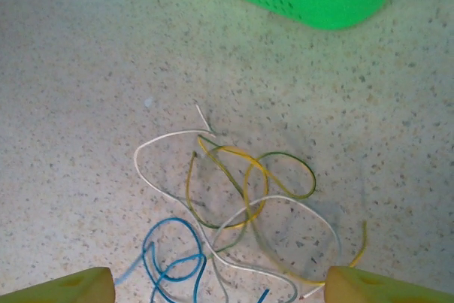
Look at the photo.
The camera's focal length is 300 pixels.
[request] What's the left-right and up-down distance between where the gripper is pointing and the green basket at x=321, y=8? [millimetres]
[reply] right 62 mm, up 83 mm
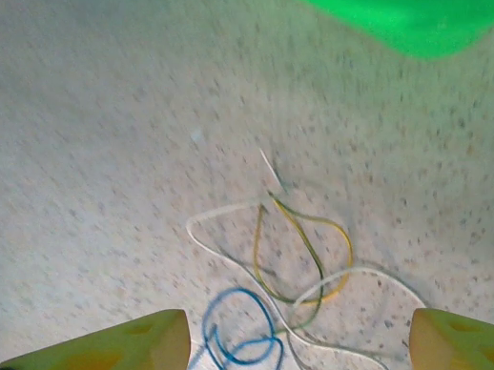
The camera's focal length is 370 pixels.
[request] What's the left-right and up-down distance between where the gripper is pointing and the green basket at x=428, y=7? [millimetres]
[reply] right 41 mm, up 72 mm
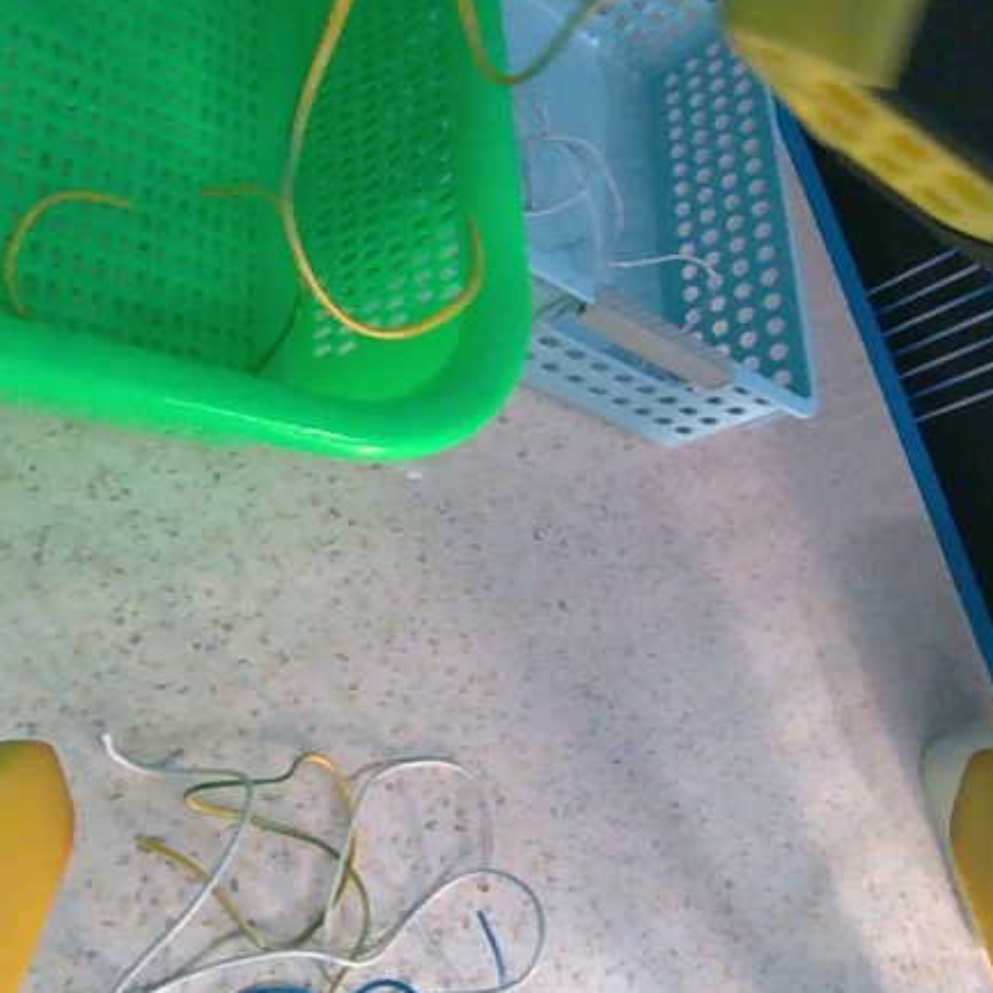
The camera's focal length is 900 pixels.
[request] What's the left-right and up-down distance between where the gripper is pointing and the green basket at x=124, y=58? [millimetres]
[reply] left 141 mm, up 60 mm
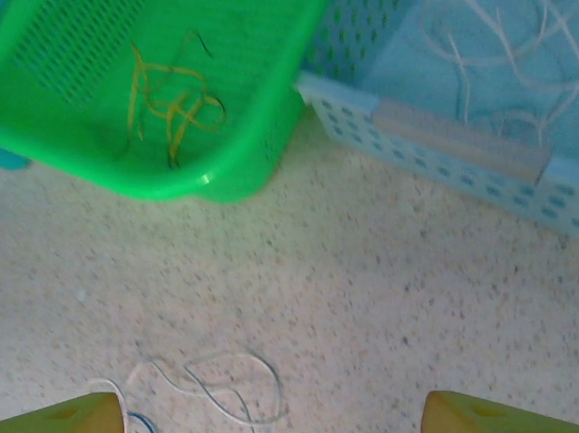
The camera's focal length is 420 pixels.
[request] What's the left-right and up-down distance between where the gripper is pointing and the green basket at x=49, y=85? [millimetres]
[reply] left 187 mm, up 50 mm
